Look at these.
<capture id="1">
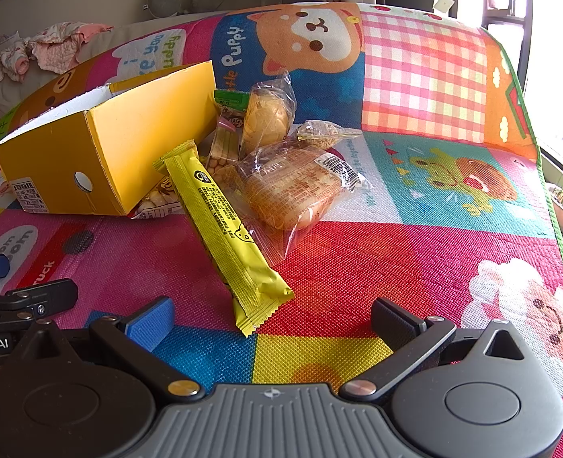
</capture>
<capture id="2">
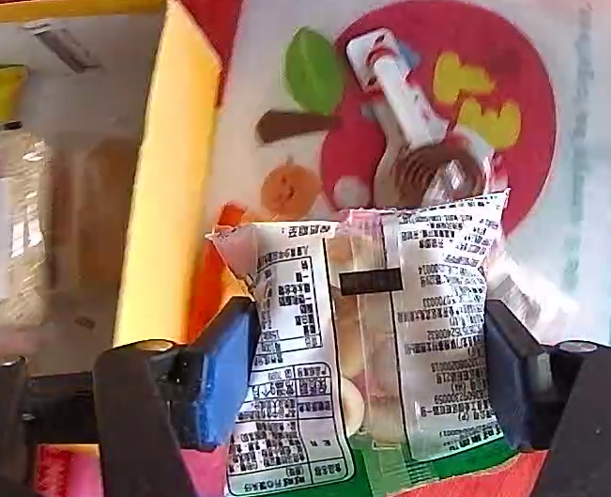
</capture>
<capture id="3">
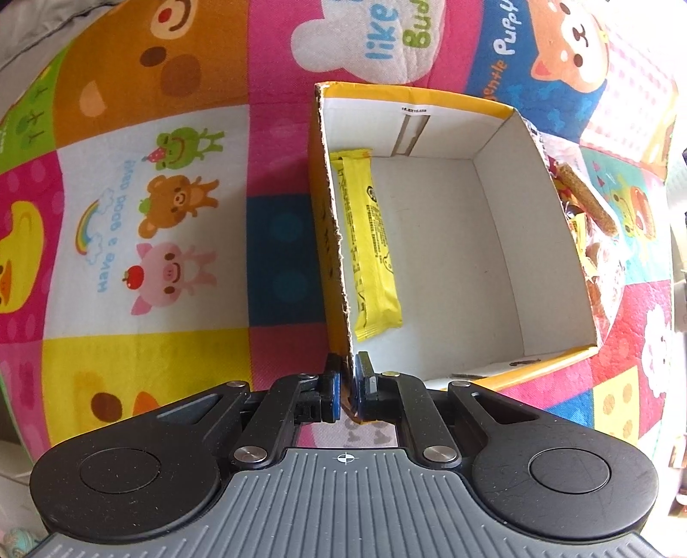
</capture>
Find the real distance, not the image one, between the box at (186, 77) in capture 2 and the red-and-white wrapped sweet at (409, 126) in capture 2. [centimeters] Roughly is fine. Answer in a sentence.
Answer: It comes to 10 centimetres.
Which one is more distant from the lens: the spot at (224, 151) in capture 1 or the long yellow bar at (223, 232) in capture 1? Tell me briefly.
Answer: Farther: the spot at (224, 151) in capture 1
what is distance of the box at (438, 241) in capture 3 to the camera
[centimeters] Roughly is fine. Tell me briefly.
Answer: 23 centimetres, roughly.
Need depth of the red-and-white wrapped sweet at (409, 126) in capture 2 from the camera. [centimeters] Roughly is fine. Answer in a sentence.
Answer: That's 32 centimetres.
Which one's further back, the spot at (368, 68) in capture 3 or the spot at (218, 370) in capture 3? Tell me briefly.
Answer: The spot at (368, 68) in capture 3, I'd say.
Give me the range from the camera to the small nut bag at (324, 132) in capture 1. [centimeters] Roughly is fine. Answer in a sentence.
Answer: It's about 21 centimetres away.
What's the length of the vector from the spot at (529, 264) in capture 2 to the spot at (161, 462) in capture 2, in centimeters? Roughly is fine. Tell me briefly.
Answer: approx 26 centimetres
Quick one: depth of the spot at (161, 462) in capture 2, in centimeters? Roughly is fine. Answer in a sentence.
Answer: It's roughly 7 centimetres from the lens.
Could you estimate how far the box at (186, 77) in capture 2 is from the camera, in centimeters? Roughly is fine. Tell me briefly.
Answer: Approximately 30 centimetres.
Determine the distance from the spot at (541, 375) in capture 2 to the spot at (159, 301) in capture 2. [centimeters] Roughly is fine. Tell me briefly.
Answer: Somewhere around 22 centimetres.
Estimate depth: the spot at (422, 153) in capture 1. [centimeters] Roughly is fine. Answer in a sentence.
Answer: It's about 32 centimetres away.
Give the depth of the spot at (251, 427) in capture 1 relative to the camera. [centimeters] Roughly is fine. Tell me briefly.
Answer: Roughly 5 centimetres from the viewpoint.
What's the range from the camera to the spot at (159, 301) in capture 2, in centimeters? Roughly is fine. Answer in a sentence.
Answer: It's about 29 centimetres away.
